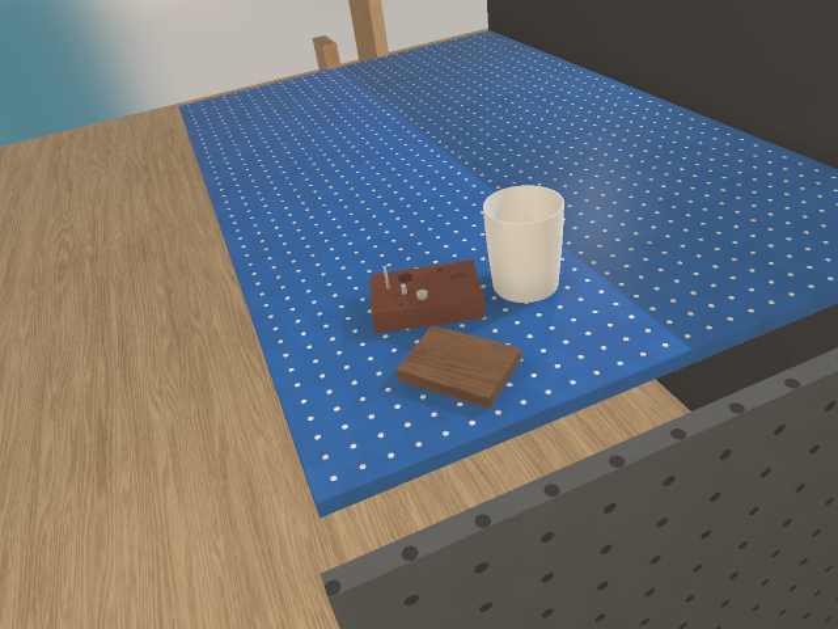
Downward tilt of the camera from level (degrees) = 37°
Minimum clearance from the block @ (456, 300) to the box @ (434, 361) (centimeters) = 2.6 centimeters
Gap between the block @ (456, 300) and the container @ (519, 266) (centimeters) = 2.2 centimeters
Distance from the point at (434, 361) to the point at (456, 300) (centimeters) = 11.8 centimeters
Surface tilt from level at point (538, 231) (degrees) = 89°
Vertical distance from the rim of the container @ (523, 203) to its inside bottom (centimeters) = 13.7 centimeters
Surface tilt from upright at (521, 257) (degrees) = 3°
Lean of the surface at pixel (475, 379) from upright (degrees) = 90°
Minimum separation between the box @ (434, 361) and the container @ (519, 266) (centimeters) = 11.7 centimeters
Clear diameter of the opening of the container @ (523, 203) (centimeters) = 11.4 centimeters
